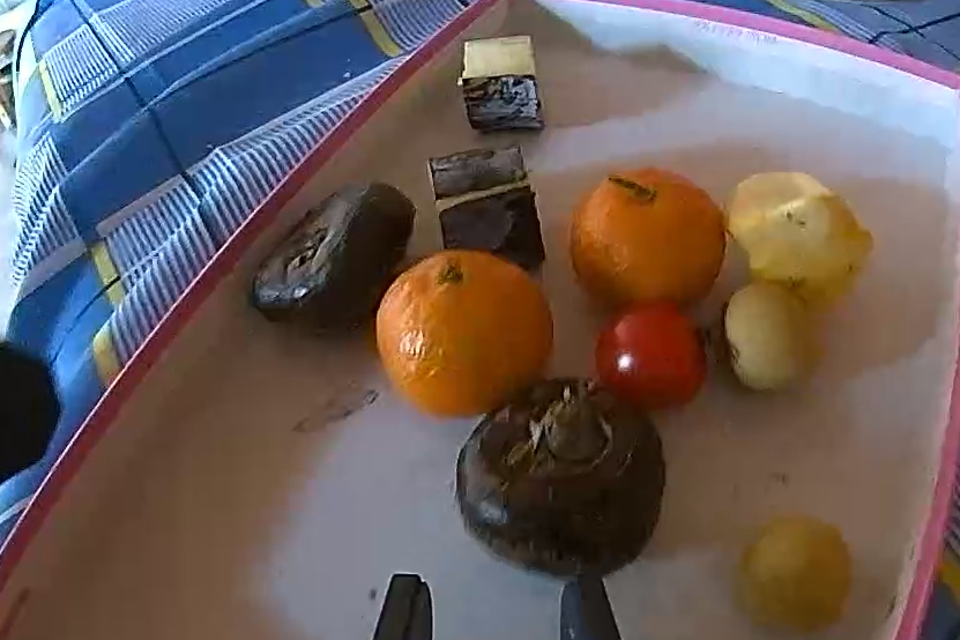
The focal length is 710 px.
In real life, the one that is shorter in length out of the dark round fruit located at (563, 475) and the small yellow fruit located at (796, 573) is the small yellow fruit.
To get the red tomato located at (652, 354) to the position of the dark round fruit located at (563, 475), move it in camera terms 2.2 centimeters to the left, 2.5 centimeters down and 1.5 centimeters back.
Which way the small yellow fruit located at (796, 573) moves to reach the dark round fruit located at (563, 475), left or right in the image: left.
